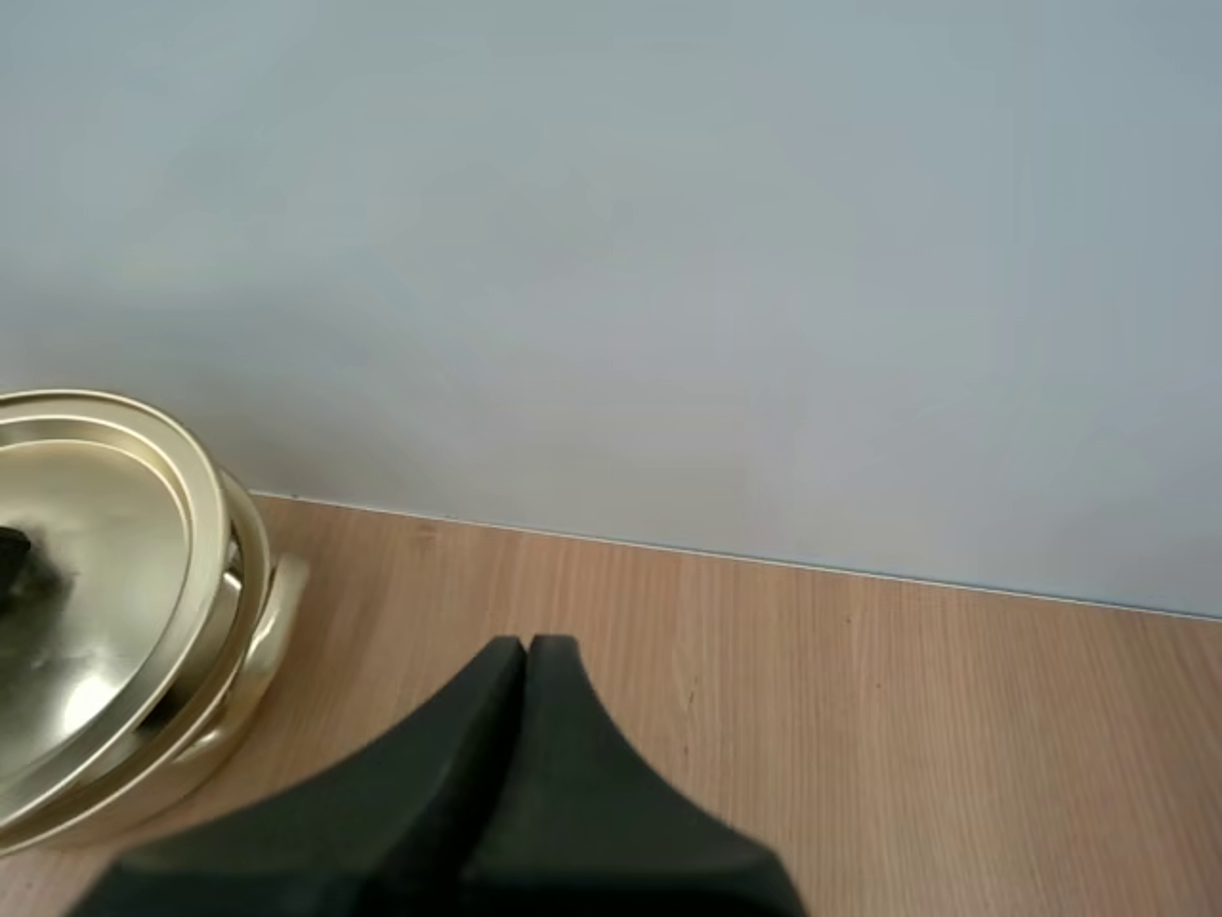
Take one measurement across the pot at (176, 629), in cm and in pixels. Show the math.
Real span ≈ 15.1 cm
Edges: (153, 409), (153, 812)
Span in the image = 812 - 409 = 403 px
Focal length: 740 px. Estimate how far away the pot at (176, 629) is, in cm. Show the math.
Distance from the camera = focal length × real span / span in the image = 740 × 15.1 / 403 = 27.7 cm
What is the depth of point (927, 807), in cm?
30.4
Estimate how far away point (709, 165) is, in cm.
20.6
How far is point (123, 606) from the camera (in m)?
0.263
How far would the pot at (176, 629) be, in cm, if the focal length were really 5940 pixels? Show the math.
Distance from the camera = focal length × real span / span in the image = 5940 × 15.1 / 403 = 222.6 cm
